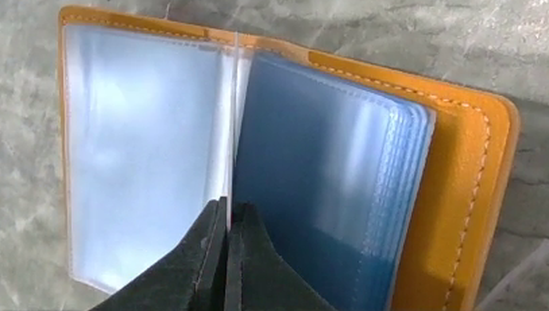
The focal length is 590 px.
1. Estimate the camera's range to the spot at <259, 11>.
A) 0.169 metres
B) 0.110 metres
A
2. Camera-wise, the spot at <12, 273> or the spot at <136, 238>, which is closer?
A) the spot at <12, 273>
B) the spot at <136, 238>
B
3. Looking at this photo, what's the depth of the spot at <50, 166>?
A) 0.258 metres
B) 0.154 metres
A
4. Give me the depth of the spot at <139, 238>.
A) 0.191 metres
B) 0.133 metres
A
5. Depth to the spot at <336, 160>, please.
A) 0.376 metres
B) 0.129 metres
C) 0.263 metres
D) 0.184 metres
B
